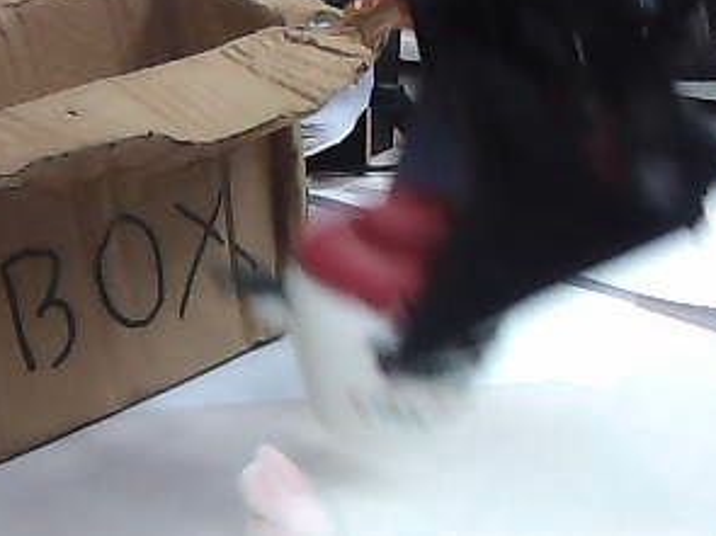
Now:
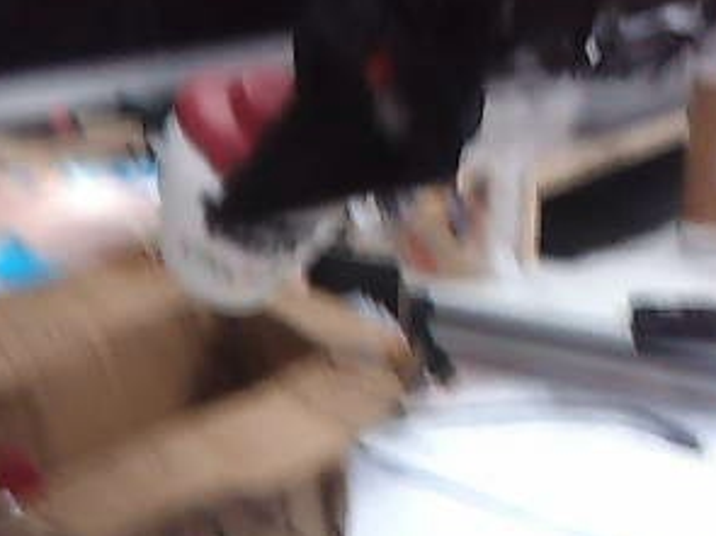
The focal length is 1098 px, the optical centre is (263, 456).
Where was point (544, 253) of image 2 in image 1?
hidden
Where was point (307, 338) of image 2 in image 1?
[256, 9]
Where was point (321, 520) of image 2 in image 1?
[270, 231]
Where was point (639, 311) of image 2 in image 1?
hidden
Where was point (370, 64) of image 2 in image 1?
out of view
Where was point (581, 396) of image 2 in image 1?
hidden
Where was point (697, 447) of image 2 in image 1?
hidden
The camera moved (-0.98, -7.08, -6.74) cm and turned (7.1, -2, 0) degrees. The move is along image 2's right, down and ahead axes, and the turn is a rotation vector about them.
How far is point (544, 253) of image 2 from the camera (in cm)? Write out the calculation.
Match in image 1: hidden, so can't triangulate
Depth by eye ≈ 97.9 cm
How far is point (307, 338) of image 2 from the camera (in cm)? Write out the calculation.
Match in image 1: (256, 9)
Lens distortion: small
Without the rotation = (256, 9) rotated by (-7.1, 2, 0) degrees = (294, 161)
Shift in y = 161 - 338 = -177 px
Pixels from centre = 161 - 456 = -295 px
Depth = (focal length * move down - pixels from centre * move ahead) / shift = (1098 * (-7.08) - (-295) * (-6.74)) / (-177) = (-7773.84 - 1988.3) / (-177) = -9762.14 / (-177) = 55.2 cm
